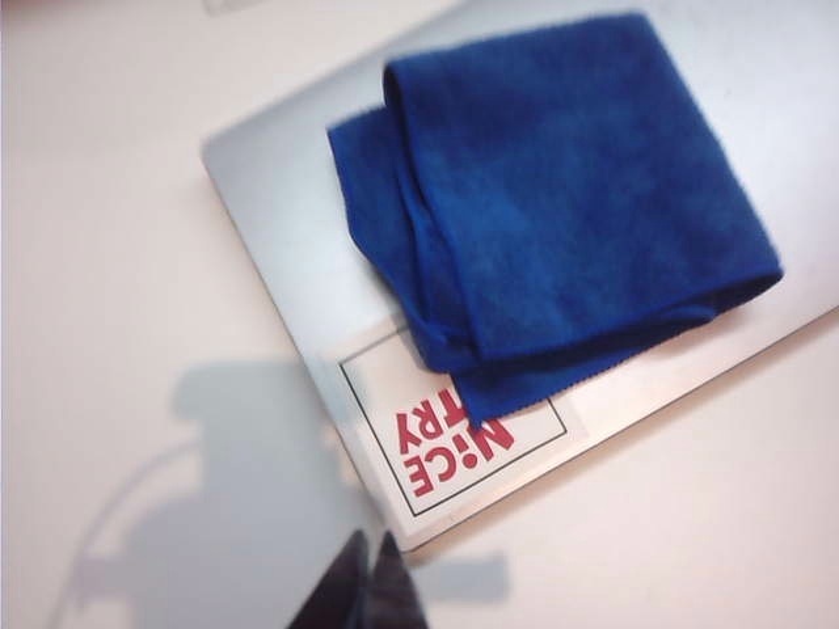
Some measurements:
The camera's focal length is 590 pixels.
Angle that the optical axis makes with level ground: 74°
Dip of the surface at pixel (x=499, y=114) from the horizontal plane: 30°
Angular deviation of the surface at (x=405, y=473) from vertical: 89°
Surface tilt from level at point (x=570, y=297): 8°
